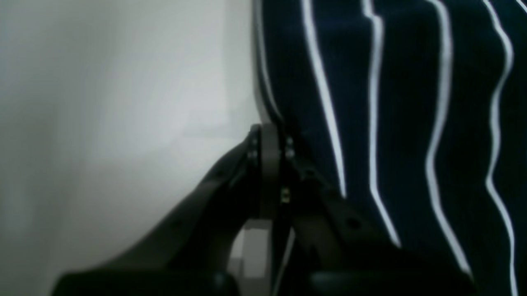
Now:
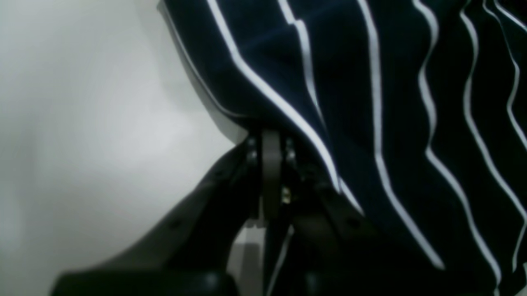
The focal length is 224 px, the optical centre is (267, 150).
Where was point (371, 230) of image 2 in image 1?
on the gripper
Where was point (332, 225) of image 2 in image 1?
on the gripper
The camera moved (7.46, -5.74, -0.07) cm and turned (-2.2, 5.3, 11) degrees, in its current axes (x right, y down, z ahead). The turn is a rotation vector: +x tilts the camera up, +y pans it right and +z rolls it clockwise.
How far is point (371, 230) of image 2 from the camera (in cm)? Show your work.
Same point in image 1: it moves with the camera, so can't triangulate
Depth by eye ≈ 6.1 cm
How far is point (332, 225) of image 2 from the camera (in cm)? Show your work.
Same point in image 1: it moves with the camera, so can't triangulate
Depth by eye ≈ 6.4 cm
